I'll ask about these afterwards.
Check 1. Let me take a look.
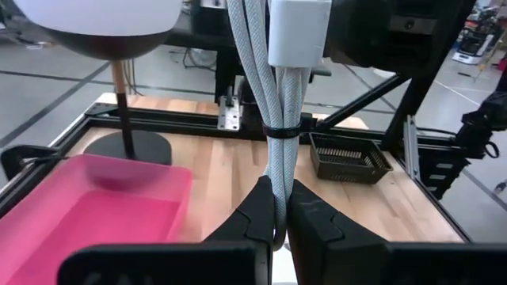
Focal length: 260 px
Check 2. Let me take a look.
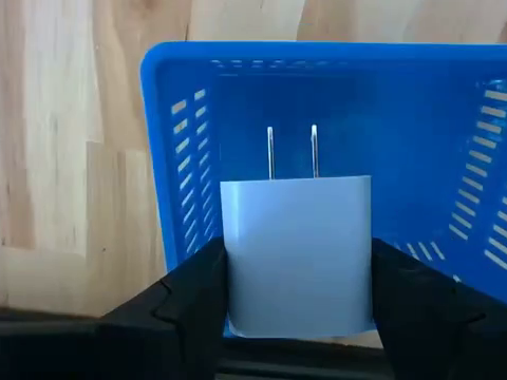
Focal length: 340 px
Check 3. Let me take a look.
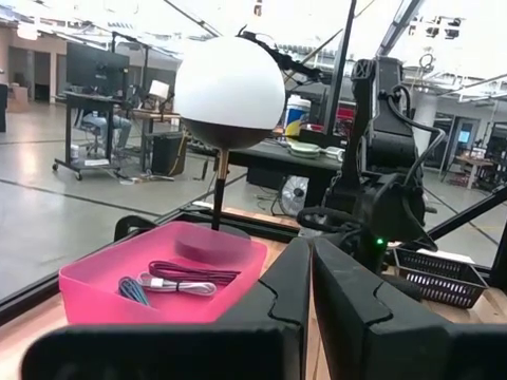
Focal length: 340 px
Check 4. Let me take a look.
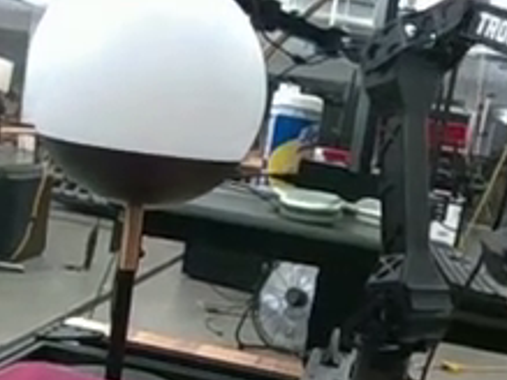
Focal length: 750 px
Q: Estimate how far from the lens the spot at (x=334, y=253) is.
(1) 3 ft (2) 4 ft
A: (2) 4 ft
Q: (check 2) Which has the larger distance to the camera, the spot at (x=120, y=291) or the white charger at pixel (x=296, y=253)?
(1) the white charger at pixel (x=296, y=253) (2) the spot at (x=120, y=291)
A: (2) the spot at (x=120, y=291)
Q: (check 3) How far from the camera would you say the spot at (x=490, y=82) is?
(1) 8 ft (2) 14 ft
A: (2) 14 ft
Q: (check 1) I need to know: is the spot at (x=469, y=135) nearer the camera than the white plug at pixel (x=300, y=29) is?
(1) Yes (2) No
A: (2) No
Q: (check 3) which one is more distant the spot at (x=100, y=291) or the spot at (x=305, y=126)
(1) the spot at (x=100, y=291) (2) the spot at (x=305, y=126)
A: (2) the spot at (x=305, y=126)
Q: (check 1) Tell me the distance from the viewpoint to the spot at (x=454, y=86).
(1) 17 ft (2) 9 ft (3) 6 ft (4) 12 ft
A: (4) 12 ft
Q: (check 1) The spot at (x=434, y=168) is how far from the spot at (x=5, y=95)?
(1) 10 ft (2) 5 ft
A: (1) 10 ft
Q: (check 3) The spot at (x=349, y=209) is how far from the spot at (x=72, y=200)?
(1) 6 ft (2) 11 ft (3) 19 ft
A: (2) 11 ft
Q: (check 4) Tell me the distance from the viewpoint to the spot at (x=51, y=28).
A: 2 ft.
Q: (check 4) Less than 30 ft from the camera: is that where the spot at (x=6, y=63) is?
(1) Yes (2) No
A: (1) Yes
